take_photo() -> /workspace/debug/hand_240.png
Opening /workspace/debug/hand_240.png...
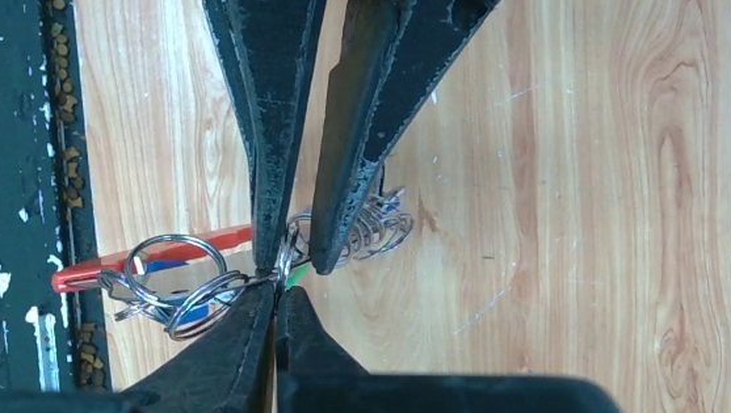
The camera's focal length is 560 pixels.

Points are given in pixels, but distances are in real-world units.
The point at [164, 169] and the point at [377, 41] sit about 9.9 in from each other.
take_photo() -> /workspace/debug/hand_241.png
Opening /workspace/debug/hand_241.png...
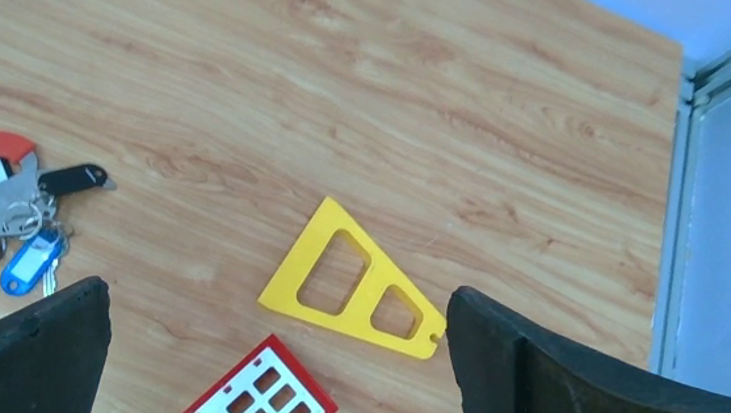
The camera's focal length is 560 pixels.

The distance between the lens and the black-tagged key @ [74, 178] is 14.5 in.
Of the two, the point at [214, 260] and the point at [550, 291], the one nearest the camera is the point at [214, 260].
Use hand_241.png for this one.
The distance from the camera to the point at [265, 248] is 16.0 in.
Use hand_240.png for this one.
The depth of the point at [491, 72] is 14.0 in.
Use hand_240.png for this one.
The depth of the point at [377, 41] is 4.4 in.
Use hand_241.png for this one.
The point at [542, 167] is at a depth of 20.1 in.
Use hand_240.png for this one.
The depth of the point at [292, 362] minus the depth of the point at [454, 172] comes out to -10.5 in.
